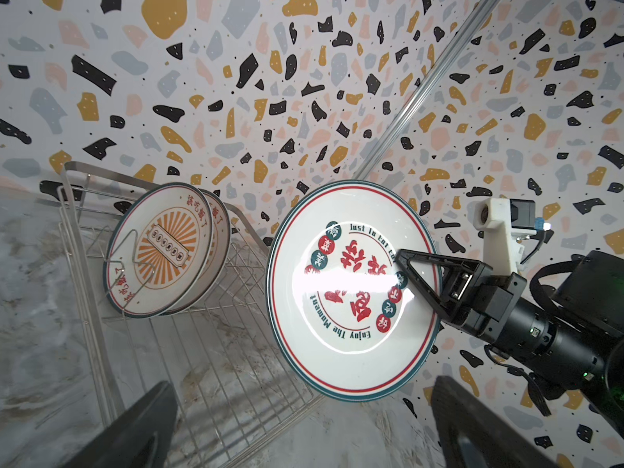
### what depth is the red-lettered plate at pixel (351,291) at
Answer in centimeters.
Roughly 26.6cm from the viewpoint.

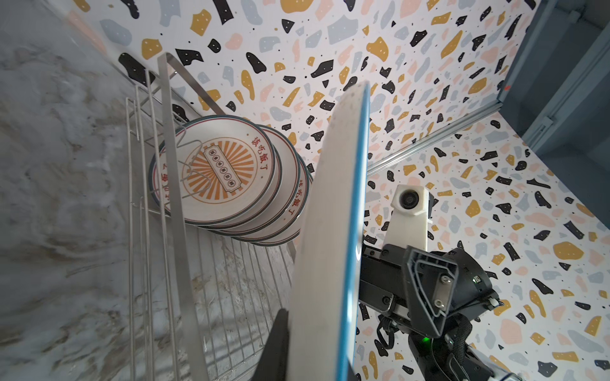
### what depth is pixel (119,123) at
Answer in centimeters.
Roughly 30.8cm from the viewpoint.

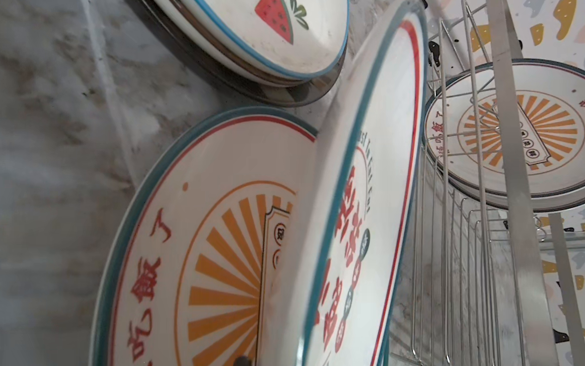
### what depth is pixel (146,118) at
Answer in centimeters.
Roughly 14.4cm from the viewpoint.

